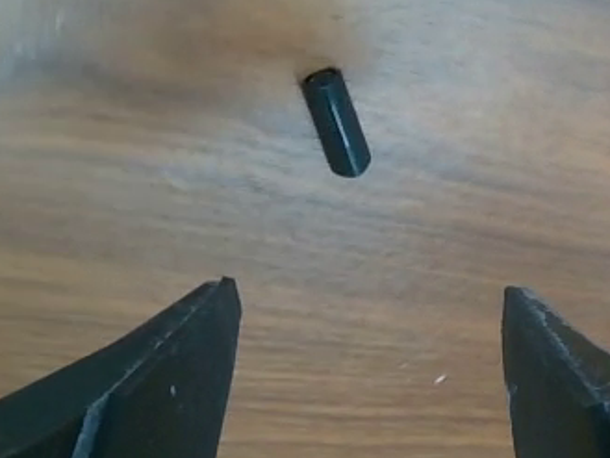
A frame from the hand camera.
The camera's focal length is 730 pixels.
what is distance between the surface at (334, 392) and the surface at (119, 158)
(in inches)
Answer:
approximately 4.5 inches
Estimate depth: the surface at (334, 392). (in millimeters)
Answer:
approximately 266 millimeters
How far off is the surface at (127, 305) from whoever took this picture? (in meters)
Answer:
approximately 0.235 meters
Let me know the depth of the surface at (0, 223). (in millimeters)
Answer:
approximately 216 millimeters
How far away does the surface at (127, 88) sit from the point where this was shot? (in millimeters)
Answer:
approximately 201 millimeters
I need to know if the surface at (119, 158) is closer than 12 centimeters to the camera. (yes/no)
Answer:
no
